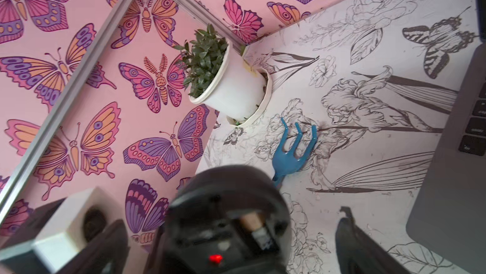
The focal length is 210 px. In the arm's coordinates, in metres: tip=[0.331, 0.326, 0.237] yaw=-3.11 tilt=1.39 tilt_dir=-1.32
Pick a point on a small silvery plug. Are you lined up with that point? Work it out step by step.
Small silvery plug: at (261, 234)
Going straight down, the gripper lands at: (231, 232)
Offset right in the picture ≈ 0.007 m
Offset up in the picture ≈ 0.001 m
Picture right, in the arm's axes = (cos(yaw), sin(yaw)) = (cos(-3.11), sin(-3.11)) = (-1.000, -0.032)
Picture up, in the arm's axes = (-sin(yaw), cos(yaw)) = (0.032, -1.000)
Move = offset right · picture right + offset up · picture up = 0.007 · (-1.000, -0.032) + 0.001 · (0.032, -1.000) = (-0.007, -0.001) m
Goal = tip + move = (0.331, 0.326) + (-0.007, -0.001) = (0.324, 0.325) m
Length of the move = √((-0.007)² + (-0.001)²) = 0.007 m
Lined up (within 0.02 m)? 0.007 < 0.02, so yes
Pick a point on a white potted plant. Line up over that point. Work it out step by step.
White potted plant: at (221, 80)
Going straight down, the gripper lands at: (231, 232)
Offset right in the picture ≈ -0.136 m
Offset up in the picture ≈ 0.338 m
Picture right, in the arm's axes = (cos(yaw), sin(yaw)) = (cos(-3.11), sin(-3.11)) = (-1.000, -0.032)
Picture up, in the arm's axes = (-sin(yaw), cos(yaw)) = (0.032, -1.000)
Move = offset right · picture right + offset up · picture up = -0.136 · (-1.000, -0.032) + 0.338 · (0.032, -1.000) = (0.147, -0.334) m
Goal = tip + move = (0.331, 0.326) + (0.147, -0.334) = (0.478, -0.008) m
Length of the move = √(0.147² + (-0.334)²) = 0.365 m
Lined up to begin with (within 0.02 m)? 0.365 ≥ 0.02, so no
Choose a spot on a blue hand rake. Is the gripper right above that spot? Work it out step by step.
Blue hand rake: at (292, 149)
Going straight down, the gripper lands at: (231, 232)
Offset right in the picture ≈ -0.087 m, after correcting for the viewing angle (in raw pixels, the point is right of the landing spot)
Offset up in the picture ≈ 0.201 m
Picture right, in the arm's axes = (cos(yaw), sin(yaw)) = (cos(-3.11), sin(-3.11)) = (-1.000, -0.032)
Picture up, in the arm's axes = (-sin(yaw), cos(yaw)) = (0.032, -1.000)
Move = offset right · picture right + offset up · picture up = -0.087 · (-1.000, -0.032) + 0.201 · (0.032, -1.000) = (0.093, -0.198) m
Goal = tip + move = (0.331, 0.326) + (0.093, -0.198) = (0.424, 0.128) m
Length of the move = √(0.093² + (-0.198)²) = 0.219 m
Lined up (within 0.02 m)? 0.219 ≥ 0.02, so no
